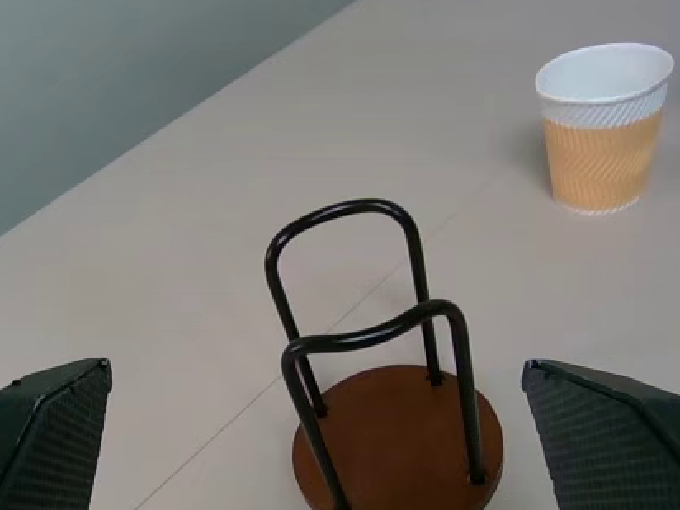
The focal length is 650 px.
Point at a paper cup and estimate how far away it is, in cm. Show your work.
Location: (614, 155)
Opposite edges: (604, 45), (604, 212)
Size in the image = 212 - 45 = 167 px
Actual size ≈ 10.0 cm
Distance from the camera = focal length * actual size / size in the image = 650 * 10.0 / 167 = 38.9 cm
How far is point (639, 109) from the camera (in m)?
0.354
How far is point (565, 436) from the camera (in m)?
0.093
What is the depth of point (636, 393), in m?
0.078
